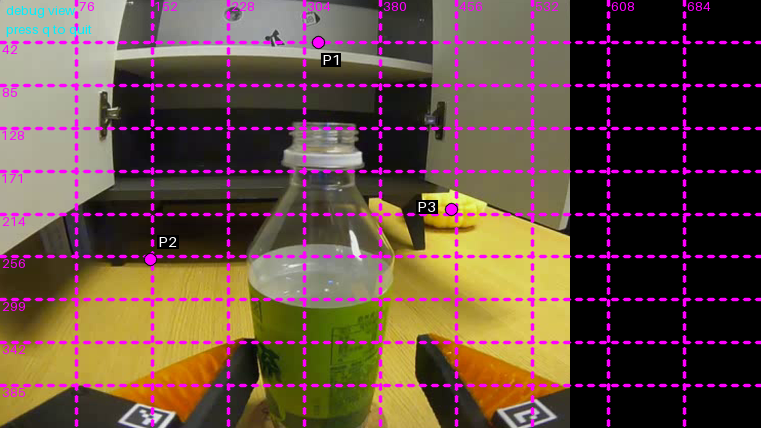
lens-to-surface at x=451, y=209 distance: 56.0cm
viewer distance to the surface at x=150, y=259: 50.8cm
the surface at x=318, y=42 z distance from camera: 63.4cm
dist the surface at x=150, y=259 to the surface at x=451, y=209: 54.6cm
